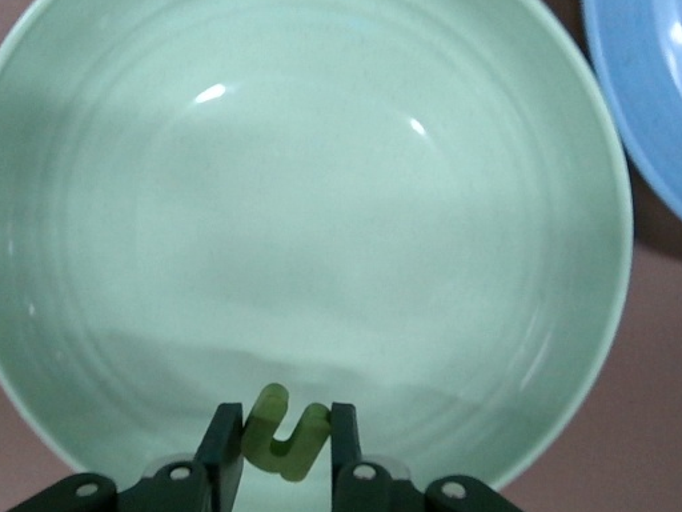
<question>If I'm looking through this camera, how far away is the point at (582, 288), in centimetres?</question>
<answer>16.0</answer>
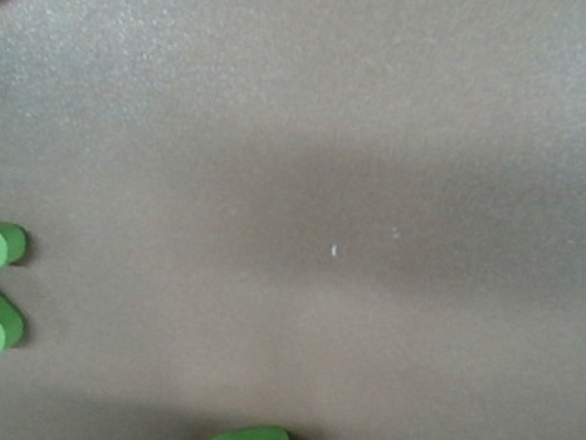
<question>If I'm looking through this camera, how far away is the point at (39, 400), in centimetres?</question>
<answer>15.6</answer>
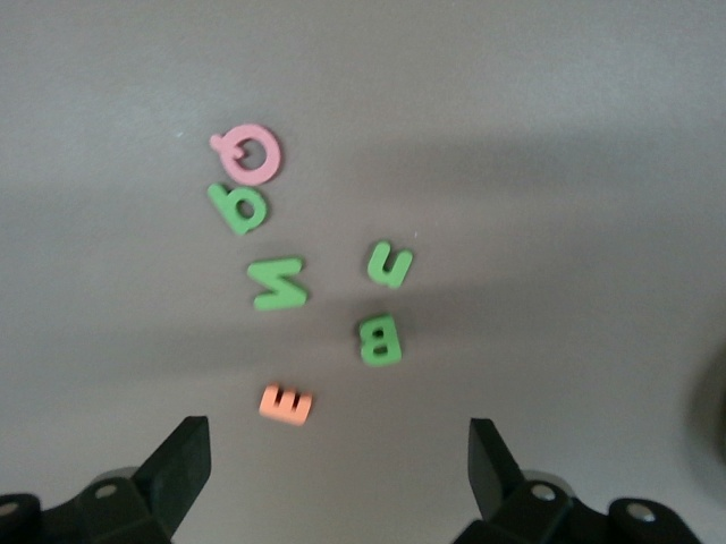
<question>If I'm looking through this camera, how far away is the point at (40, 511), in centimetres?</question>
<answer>10.3</answer>
